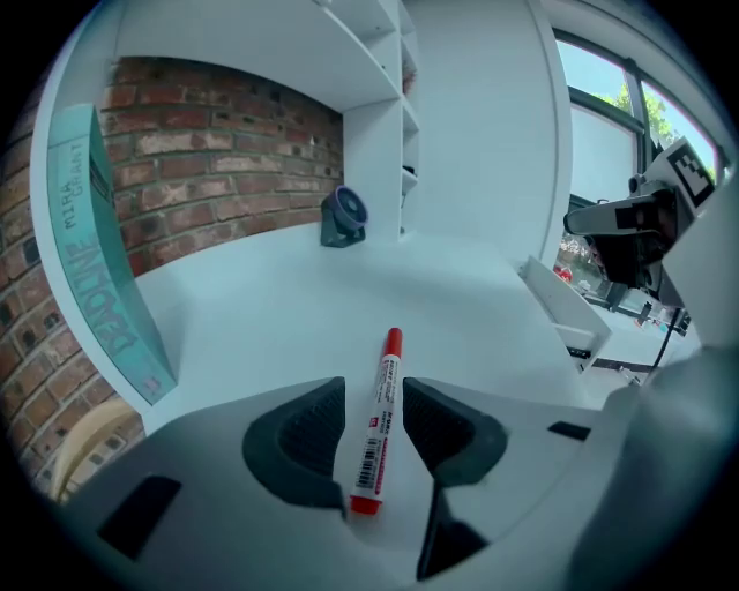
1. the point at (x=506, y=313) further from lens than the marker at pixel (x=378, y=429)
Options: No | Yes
Yes
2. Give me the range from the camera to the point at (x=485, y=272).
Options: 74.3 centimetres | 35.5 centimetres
35.5 centimetres
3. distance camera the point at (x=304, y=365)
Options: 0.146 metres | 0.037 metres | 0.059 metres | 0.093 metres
0.146 metres
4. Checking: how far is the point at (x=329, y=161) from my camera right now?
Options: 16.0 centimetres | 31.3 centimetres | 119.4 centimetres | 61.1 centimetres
61.1 centimetres
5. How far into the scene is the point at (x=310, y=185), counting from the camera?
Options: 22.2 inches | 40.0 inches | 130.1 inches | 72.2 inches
22.2 inches
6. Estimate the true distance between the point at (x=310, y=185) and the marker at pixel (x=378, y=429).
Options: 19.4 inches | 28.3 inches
28.3 inches
